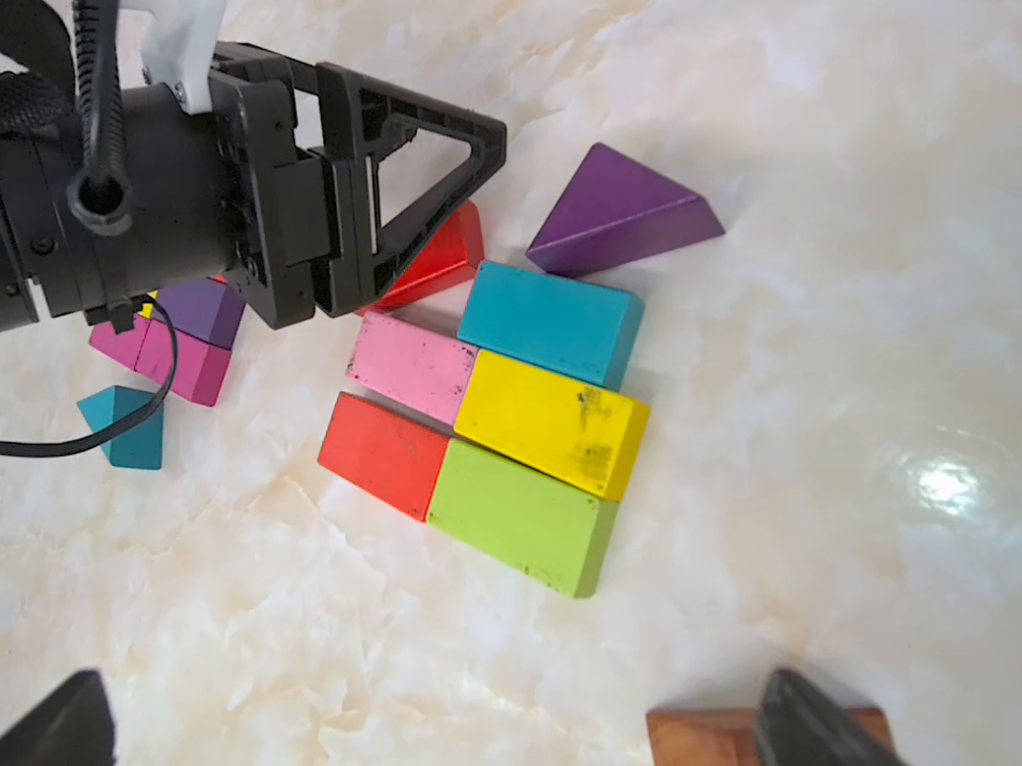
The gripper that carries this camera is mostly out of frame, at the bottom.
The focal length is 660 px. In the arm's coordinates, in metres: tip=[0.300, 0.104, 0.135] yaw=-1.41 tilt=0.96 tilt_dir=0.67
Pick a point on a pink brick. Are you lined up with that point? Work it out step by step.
Pink brick: at (410, 362)
Spot straight below the gripper: (681, 652)
Offset right in the image ≈ -0.088 m
Offset up in the image ≈ 0.093 m
Image right, in the arm's axes = (cos(yaw), sin(yaw)) = (cos(-1.41), sin(-1.41)) = (0.160, -0.987)
Image up, in the arm's axes = (-sin(yaw), cos(yaw)) = (0.987, 0.160)
Move = offset right × image right + offset up × image up = -0.088 × (0.160, -0.987) + 0.093 × (0.987, 0.160) = (0.078, 0.102) m
Goal = tip + move = (0.300, 0.104) + (0.078, 0.102) = (0.378, 0.206) m
Distance to move = √(0.078² + 0.102²) = 0.128 m
Lined up (within 0.02 m)? 0.128 ≥ 0.02, so no
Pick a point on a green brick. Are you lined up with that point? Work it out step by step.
Green brick: at (509, 510)
Spot straight below the gripper: (681, 652)
Offset right in the image ≈ -0.047 m
Offset up in the image ≈ 0.039 m
Image right, in the arm's axes = (cos(yaw), sin(yaw)) = (cos(-1.41), sin(-1.41)) = (0.160, -0.987)
Image up, in the arm's axes = (-sin(yaw), cos(yaw)) = (0.987, 0.160)
Move = offset right × image right + offset up × image up = -0.047 × (0.160, -0.987) + 0.039 × (0.987, 0.160) = (0.031, 0.053) m
Goal = tip + move = (0.300, 0.104) + (0.031, 0.053) = (0.331, 0.157) m
Distance to move = √(0.031² + 0.053²) = 0.061 m
Lined up (within 0.02 m)? 0.061 ≥ 0.02, so no
